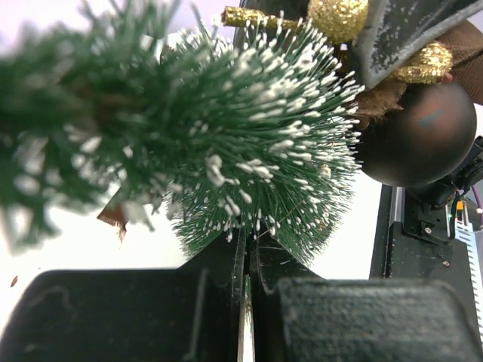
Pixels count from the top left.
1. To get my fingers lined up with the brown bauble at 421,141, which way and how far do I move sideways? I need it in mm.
71 right
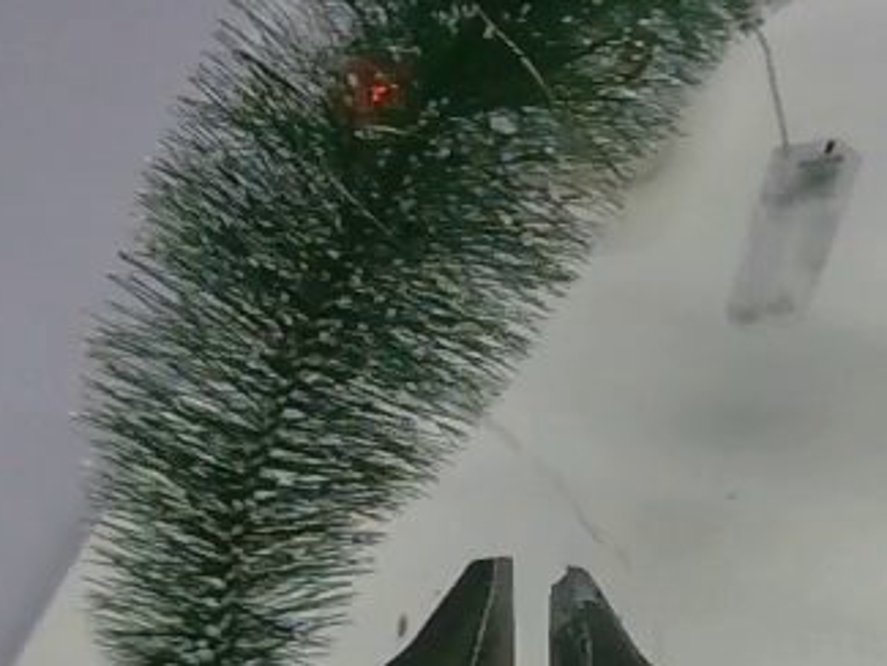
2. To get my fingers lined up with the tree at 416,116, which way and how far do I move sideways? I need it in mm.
23 left
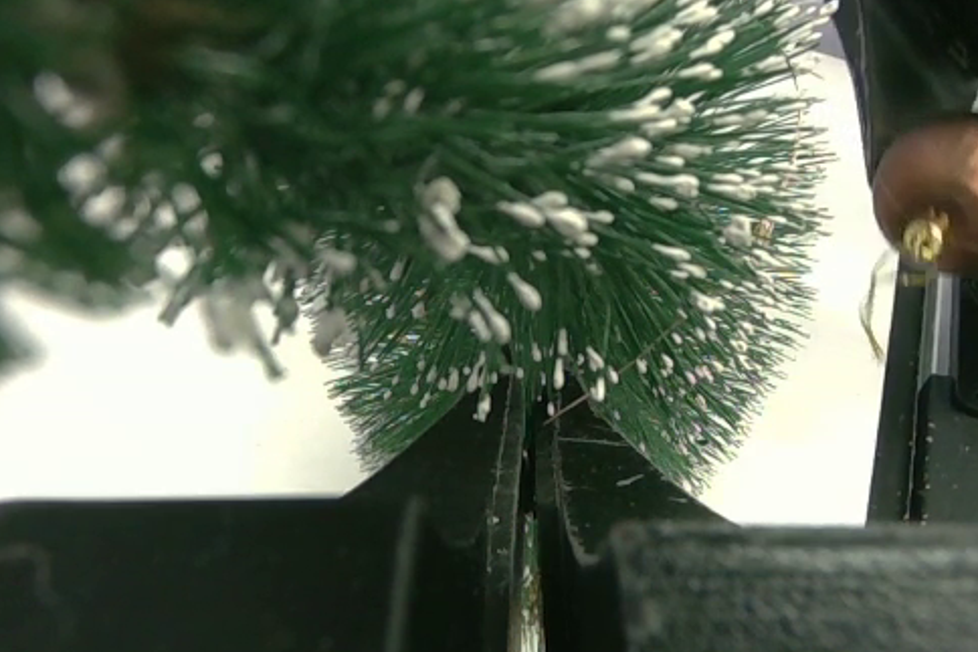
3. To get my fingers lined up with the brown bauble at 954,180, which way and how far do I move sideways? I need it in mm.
112 right
